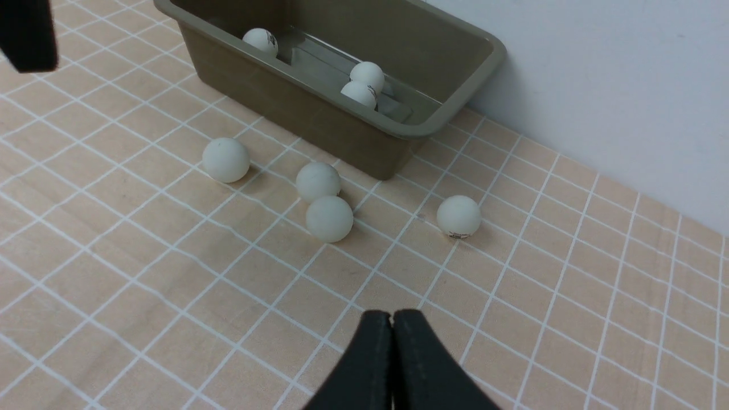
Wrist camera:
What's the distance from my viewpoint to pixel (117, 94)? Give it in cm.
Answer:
That's 51.6 centimeters.
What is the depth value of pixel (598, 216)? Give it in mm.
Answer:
Roughly 541 millimeters.
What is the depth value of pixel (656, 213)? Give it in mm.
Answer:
It's roughly 563 millimeters from the lens.
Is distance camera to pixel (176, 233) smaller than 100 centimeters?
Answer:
yes
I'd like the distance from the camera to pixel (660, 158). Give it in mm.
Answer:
About 553 millimeters.
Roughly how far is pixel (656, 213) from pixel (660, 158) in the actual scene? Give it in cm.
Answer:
Estimated: 6.0 centimeters.
